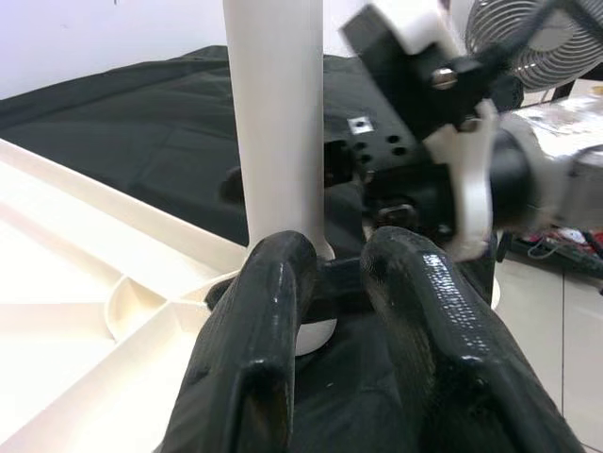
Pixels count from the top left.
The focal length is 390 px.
Would you say the surface at (161, 152) lies more than 68 cm from where the camera is?
No.
Which one is less deep in the scene, the leg located at (278, 112) or the surface at (63, 281)? Tell me briefly.
The leg located at (278, 112), it seems.
distance from camera to the surface at (441, 83)? Tell me briefly.
The camera is 12.4 cm from the surface at (441, 83).
Give me the range from the camera to the surface at (442, 238). Tell me briefly.
That's 15.8 cm.
How far is the surface at (577, 112) from where the picture was taken? Tell me briefly.
About 17.0 cm.
the depth at the surface at (431, 209)? Tell me briefly.
15.4 cm.
If you measured straight from the leg located at (278, 112) to the surface at (431, 209) with a ruler, what would you get? Tell me briefly.
7.1 cm
Find the distance between the surface at (550, 140) and the camera. Tell me briefly.
The surface at (550, 140) sits about 16.0 cm away.
